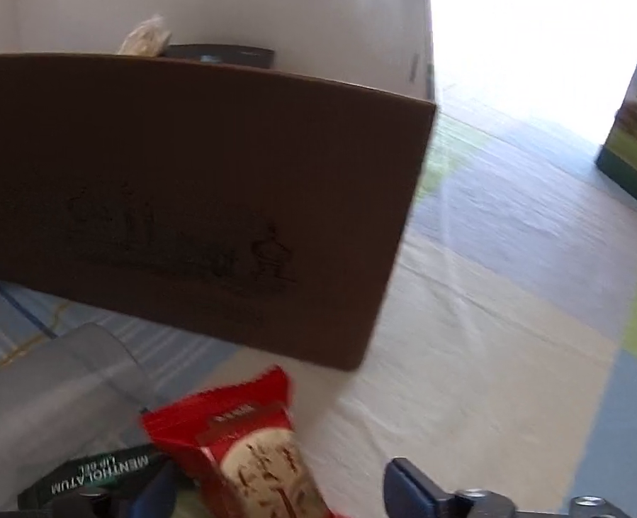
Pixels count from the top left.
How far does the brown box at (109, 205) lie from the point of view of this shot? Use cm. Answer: about 18.1 centimetres
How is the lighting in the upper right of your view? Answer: It is very bright and washed out to white there.
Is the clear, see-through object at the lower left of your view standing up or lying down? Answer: Lying on its side
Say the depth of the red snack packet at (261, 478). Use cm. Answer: about 14.1 centimetres
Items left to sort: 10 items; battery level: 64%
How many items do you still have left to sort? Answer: I have 10 items left to sort.
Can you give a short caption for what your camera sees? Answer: A brown box, a red packet and a Mentholatum lip gel package sit on a pastel patchwork-patterned cloth.
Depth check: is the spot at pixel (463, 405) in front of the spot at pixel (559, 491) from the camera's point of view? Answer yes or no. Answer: no
